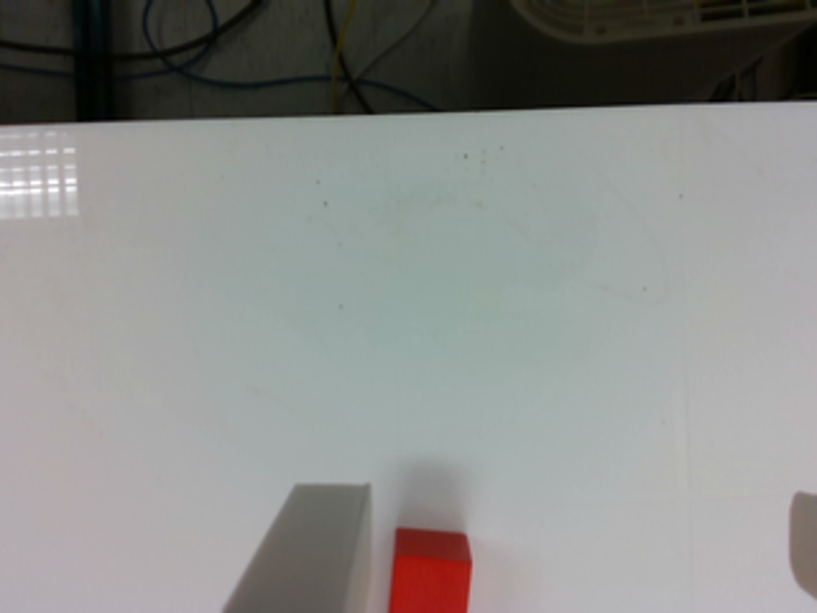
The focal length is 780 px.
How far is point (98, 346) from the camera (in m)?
0.31
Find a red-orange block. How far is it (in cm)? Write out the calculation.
Location: (432, 560)
Edge pixels: (394, 570), (471, 570)
Span in the image = 471 - 394 = 77 px
Physical span ≈ 2.8 cm
Distance = focal length × physical span / span in the image = 780 × 2.8 / 77 = 28.4 cm
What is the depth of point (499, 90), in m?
1.05
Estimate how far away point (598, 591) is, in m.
0.31
